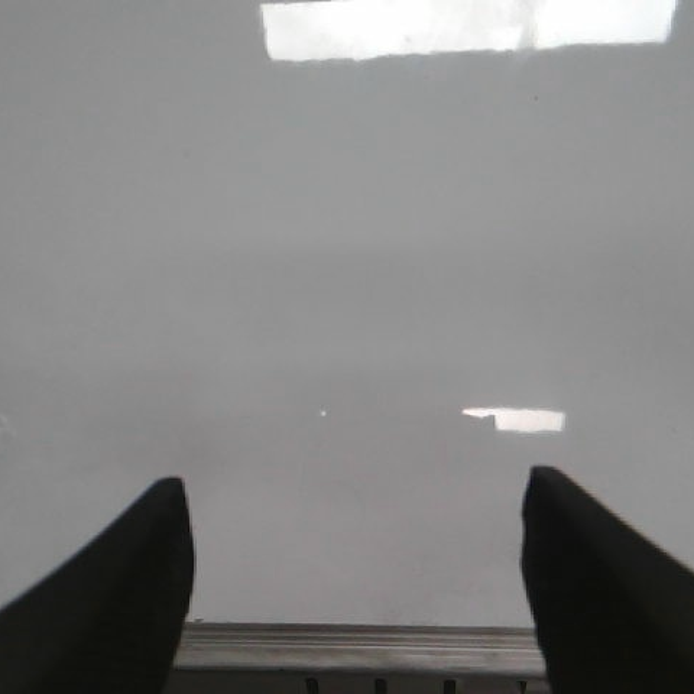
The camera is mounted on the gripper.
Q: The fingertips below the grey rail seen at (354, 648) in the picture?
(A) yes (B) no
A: (B)
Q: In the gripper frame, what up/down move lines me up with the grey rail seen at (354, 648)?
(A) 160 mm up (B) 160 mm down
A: (B)
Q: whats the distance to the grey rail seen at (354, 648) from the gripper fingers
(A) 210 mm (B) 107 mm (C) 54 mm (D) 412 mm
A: (A)
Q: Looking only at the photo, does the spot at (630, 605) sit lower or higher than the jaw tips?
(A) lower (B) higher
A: (A)
